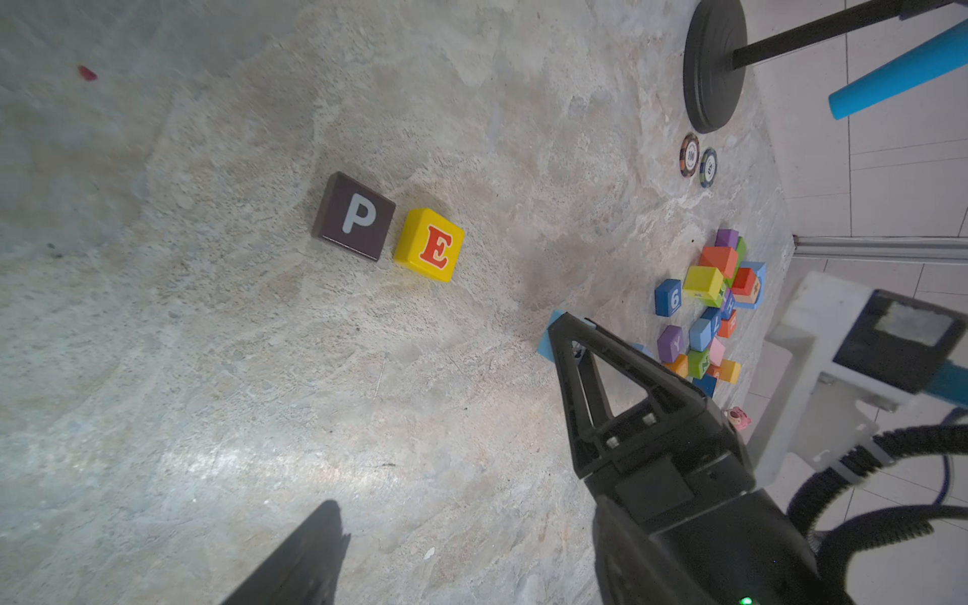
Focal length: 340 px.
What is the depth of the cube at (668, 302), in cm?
34.9
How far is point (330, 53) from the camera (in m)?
0.149
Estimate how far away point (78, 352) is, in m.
0.120
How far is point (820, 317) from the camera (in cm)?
15.2
